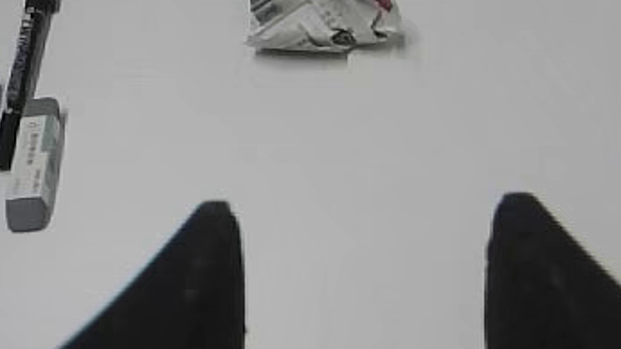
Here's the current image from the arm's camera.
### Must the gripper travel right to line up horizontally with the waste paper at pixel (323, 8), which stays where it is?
Nope.

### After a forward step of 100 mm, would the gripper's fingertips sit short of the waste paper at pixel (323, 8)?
Yep.

